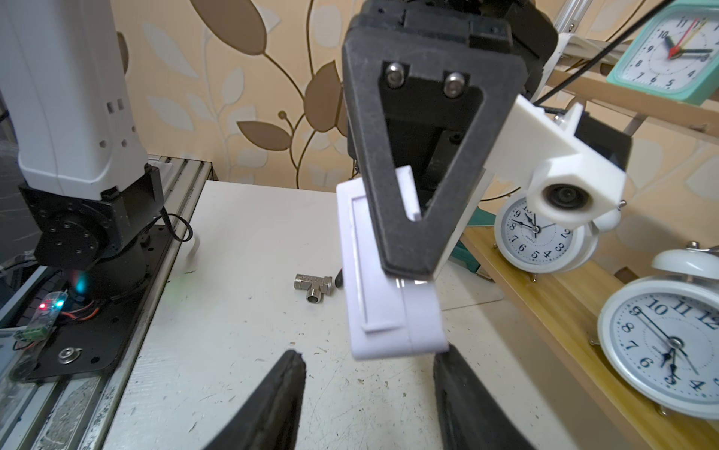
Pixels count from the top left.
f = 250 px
Q1. how far to strafe and how far to raise or lower to aim at the lilac clock at (385, 311)
A1. 1cm right, 3cm up

